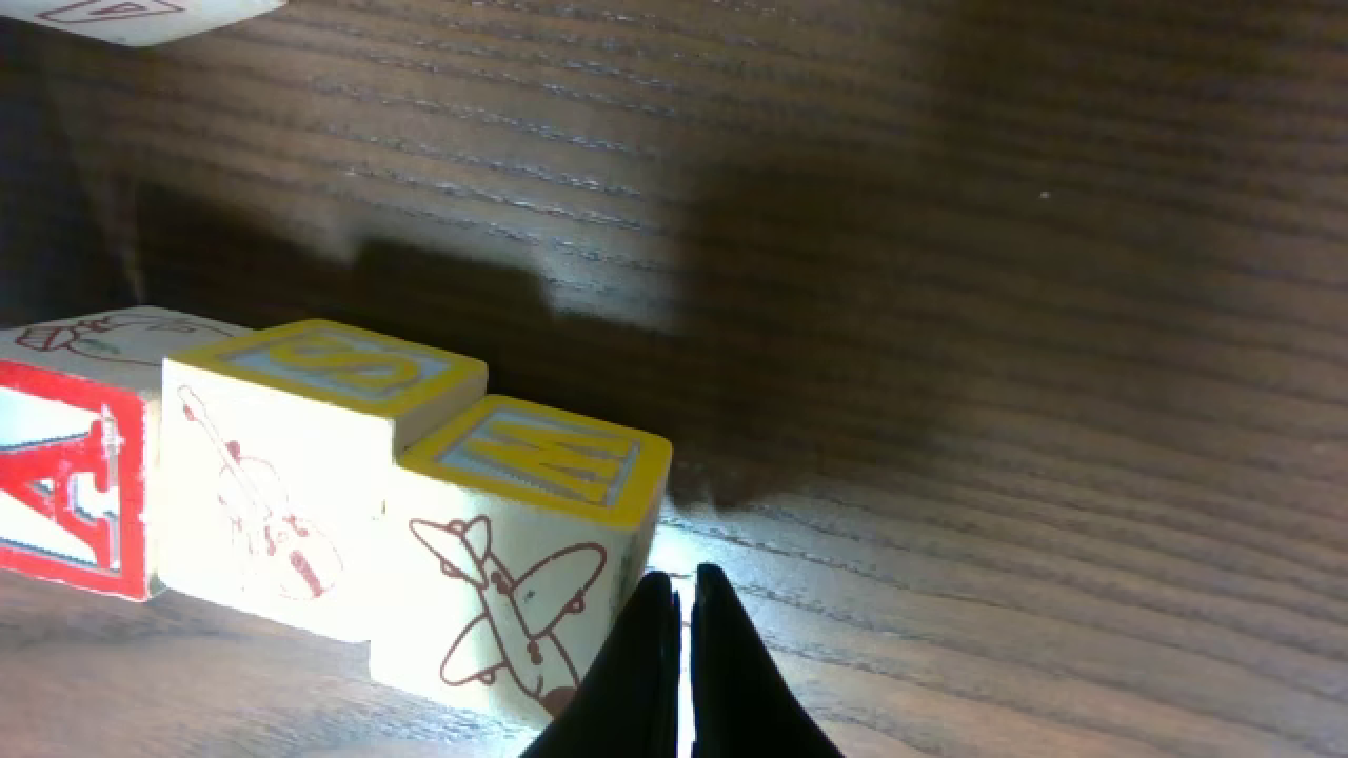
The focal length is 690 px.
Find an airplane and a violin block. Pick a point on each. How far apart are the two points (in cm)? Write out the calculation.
Airplane: pixel (527, 601), depth ≈ 8.0 cm
Violin block: pixel (306, 399), depth ≈ 7.8 cm
Offset across the image ≈ 3.4 cm
Depth offset = 8.0 - 7.8 = 0.2 cm
Total distance = √(offset across the image² + depth offset²) = √(3.4² + 0.2²) = 3.4 cm
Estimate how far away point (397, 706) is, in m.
0.12
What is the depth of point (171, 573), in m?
0.09
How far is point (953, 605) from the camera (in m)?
0.11
